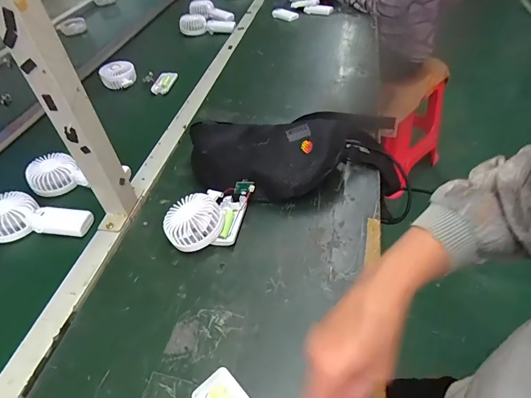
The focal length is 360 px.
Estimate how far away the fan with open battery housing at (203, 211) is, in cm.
54.9
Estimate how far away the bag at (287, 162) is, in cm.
62.6
